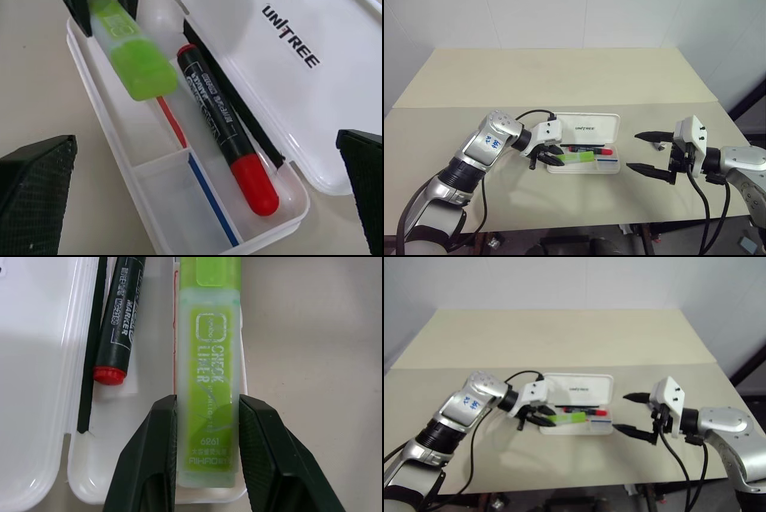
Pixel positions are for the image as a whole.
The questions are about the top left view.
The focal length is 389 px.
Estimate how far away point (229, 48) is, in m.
0.273
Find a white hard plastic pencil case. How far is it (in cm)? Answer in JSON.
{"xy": [164, 217], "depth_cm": 21.5}
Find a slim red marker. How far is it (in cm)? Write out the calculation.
Pixel: (225, 128)
Endpoints: (214, 137), (240, 124)
Span in the image = √((240 - 214)² + (137 - 124)²) = 29 px
True span ≈ 1.7 cm
Distance = focal length × true span / span in the image = 389 × 1.7 / 29 = 22.8 cm
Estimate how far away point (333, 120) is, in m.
0.221
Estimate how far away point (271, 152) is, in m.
0.236
